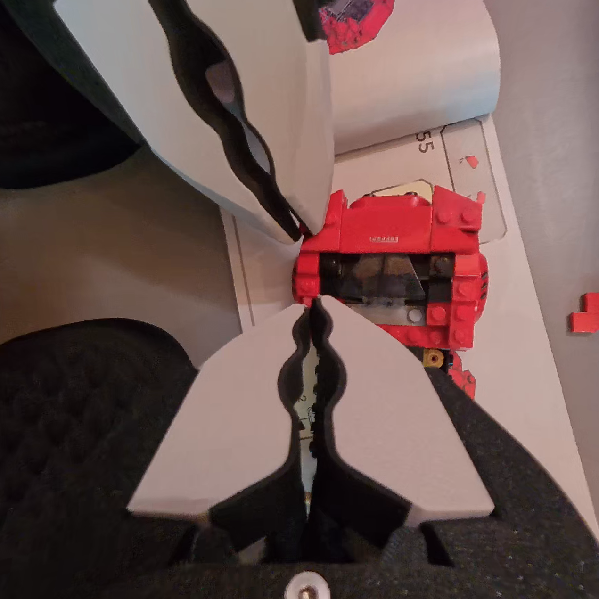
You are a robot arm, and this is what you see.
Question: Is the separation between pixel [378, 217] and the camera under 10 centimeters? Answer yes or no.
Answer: no

